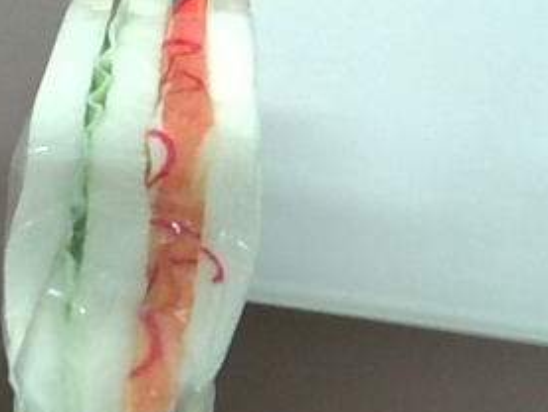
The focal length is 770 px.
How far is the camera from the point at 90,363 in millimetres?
130

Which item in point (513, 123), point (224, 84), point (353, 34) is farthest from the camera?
point (513, 123)

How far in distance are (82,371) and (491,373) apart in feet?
1.43

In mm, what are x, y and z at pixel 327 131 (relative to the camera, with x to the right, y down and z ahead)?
(30, -44, 460)

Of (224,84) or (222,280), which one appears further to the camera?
(224,84)

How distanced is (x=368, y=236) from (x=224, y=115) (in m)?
0.33

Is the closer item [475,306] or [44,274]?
[44,274]

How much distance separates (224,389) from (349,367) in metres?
0.08

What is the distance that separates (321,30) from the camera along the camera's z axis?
443mm

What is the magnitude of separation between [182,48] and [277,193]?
291 mm

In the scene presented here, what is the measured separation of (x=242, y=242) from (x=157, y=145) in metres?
0.03

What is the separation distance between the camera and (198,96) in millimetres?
164

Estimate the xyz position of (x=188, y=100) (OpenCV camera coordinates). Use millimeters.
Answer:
(-19, -23, 164)

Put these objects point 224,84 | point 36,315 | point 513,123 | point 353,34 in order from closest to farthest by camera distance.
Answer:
point 36,315 → point 224,84 → point 353,34 → point 513,123

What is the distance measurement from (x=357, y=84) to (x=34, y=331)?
13.73 inches

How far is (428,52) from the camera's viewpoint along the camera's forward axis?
458 mm

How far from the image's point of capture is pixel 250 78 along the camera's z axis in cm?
17.0

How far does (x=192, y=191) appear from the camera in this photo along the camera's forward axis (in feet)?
0.49

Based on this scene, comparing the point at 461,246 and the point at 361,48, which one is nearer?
the point at 361,48

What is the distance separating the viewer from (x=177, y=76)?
0.552 ft

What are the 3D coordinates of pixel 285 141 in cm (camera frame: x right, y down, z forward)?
(0.6, -3.8, 45.7)

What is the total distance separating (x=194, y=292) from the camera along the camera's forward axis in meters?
0.14

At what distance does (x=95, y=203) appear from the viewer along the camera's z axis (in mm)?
144
